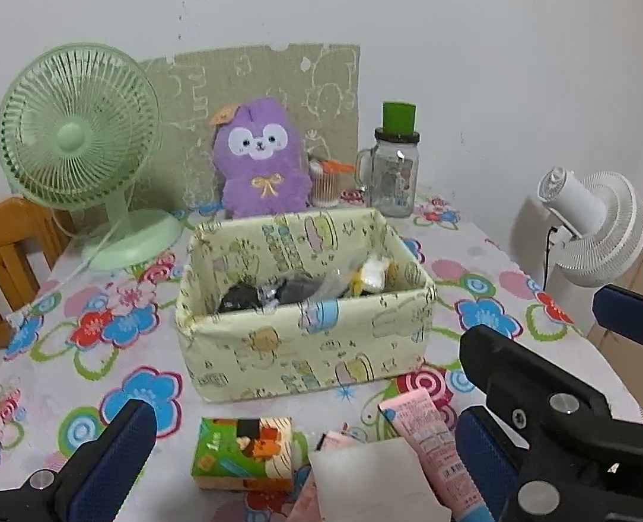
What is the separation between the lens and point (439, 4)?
54.6 centimetres

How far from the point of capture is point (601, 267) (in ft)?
2.009

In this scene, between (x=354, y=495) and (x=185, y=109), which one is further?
(x=185, y=109)

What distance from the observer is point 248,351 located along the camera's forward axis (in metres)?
0.255

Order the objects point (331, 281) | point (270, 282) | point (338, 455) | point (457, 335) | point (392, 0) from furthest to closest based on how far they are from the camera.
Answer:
1. point (392, 0)
2. point (270, 282)
3. point (457, 335)
4. point (331, 281)
5. point (338, 455)

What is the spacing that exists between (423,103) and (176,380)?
0.639m

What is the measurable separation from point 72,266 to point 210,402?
0.376 meters

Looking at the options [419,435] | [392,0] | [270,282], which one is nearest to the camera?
[419,435]

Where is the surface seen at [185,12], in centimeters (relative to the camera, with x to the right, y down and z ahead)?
(-21.4, -42.0, 47.2)

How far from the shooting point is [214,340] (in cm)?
24.3

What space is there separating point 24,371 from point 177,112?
0.472 metres

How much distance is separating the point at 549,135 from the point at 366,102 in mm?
496

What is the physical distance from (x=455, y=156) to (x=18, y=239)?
0.917m

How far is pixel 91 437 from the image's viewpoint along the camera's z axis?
25.0 cm

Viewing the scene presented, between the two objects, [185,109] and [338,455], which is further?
[185,109]

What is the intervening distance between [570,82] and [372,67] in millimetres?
539

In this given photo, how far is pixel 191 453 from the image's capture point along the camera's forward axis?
24.9cm

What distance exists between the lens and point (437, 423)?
0.257m

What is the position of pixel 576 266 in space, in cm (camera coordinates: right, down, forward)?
(57.2, -0.4, 67.5)

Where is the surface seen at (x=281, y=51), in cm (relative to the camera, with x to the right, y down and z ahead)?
(-6.3, -36.3, 55.0)

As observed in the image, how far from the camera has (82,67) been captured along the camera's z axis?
0.307 meters

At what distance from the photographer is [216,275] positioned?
0.388 m

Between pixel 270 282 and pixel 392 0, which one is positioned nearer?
pixel 270 282
